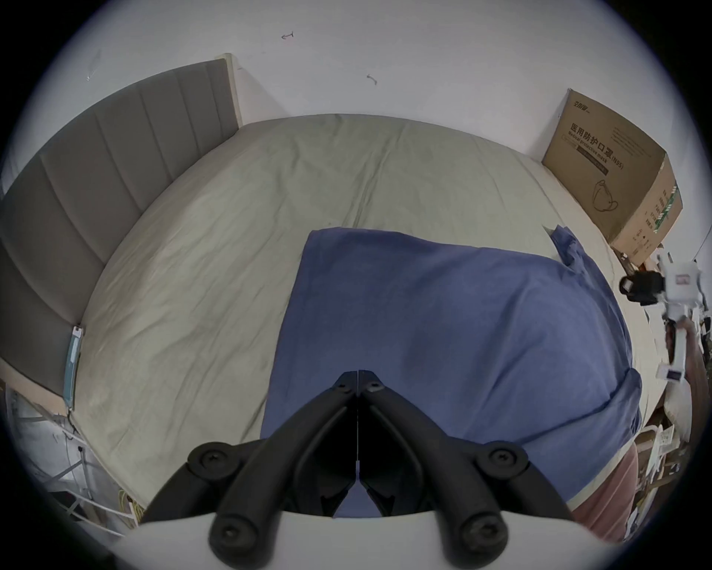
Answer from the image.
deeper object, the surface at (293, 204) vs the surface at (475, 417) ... the surface at (293, 204)
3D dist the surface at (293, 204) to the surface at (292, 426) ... 308 millimetres
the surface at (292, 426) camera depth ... 61 millimetres
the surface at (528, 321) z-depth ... 207 millimetres
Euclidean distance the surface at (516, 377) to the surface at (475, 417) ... 68 millimetres
